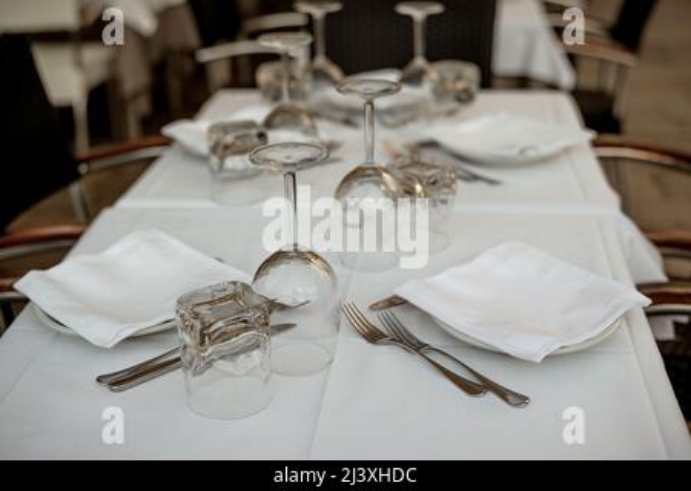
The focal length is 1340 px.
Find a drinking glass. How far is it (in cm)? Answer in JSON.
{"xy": [300, 275], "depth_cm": 126.5}
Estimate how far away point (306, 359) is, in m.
1.252
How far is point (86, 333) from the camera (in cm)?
125.7
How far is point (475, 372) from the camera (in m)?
1.216
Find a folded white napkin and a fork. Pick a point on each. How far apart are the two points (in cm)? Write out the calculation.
Folded white napkin: pixel (521, 301), depth: about 132.3 cm
Fork: pixel (427, 347), depth: about 125.3 cm
Difference in the image plane: about 10.5 cm
Depth difference = 132.3 - 125.3 = 7.0 cm
Total distance = sqrt(difference in the image plane^2 + depth difference^2) = sqrt(10.5^2 + 7.0^2) = 12.6 cm
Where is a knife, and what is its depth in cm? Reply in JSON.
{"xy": [155, 367], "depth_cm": 123.3}
